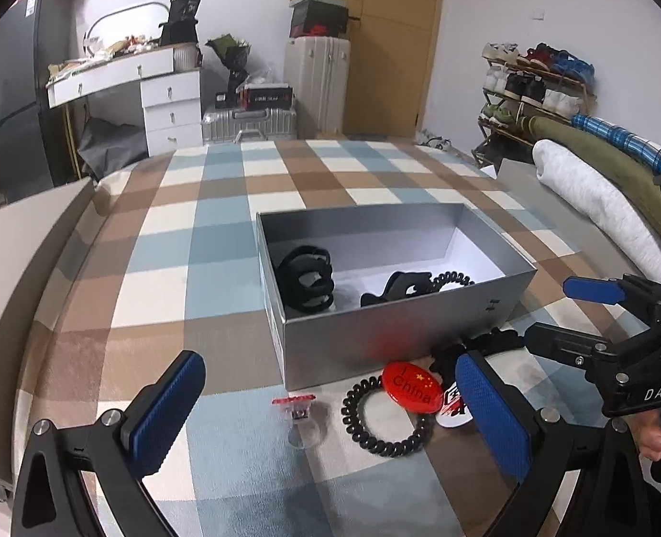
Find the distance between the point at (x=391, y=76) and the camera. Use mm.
about 1920 mm

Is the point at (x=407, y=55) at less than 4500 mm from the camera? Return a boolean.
true

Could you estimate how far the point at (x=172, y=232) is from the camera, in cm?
about 27.3 cm

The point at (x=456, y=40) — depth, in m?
about 1.583 m

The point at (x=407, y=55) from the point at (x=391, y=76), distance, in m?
about 0.238 m

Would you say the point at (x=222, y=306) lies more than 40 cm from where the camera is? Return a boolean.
false

